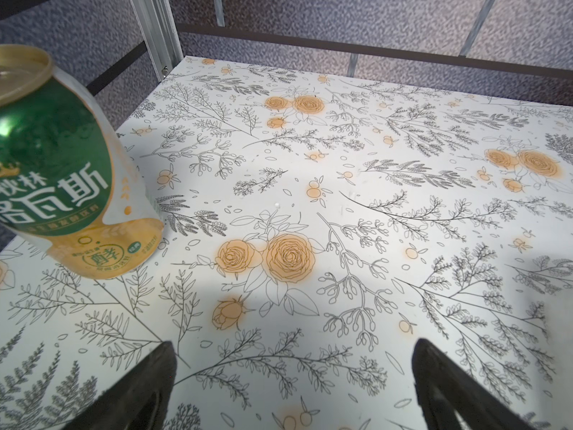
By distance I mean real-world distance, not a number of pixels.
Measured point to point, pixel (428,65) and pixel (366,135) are 17.6cm apart.
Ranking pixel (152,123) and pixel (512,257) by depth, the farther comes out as pixel (152,123).
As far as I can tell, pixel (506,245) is 19.7cm from the camera.
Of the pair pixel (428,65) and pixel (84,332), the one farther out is pixel (428,65).
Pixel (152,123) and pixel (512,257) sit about 36.3cm from each other.
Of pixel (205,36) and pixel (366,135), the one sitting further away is pixel (205,36).
